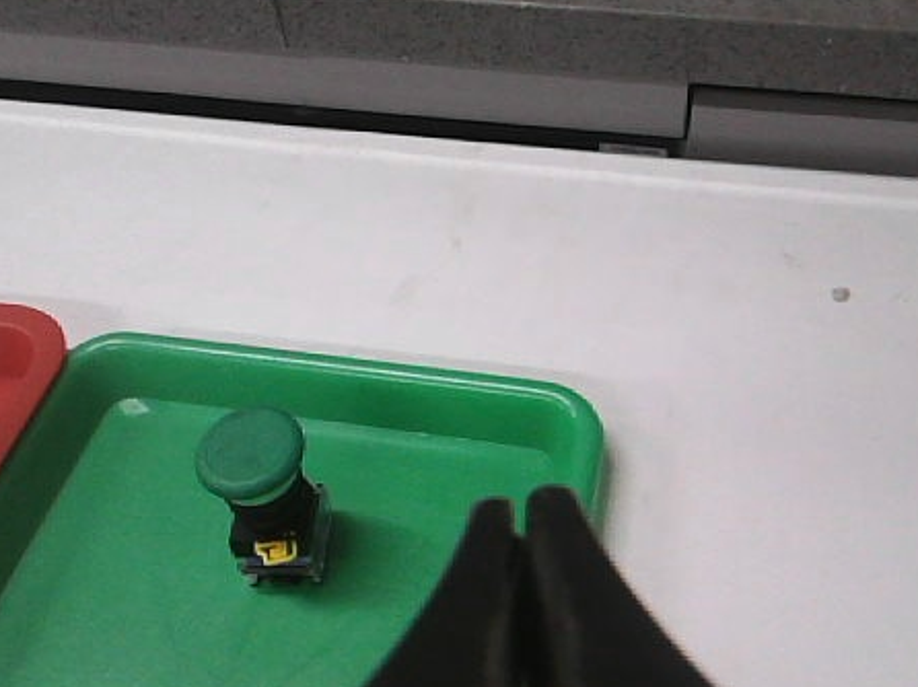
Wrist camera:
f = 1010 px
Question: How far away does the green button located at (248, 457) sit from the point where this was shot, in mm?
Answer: 359

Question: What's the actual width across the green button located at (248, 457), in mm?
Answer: 37

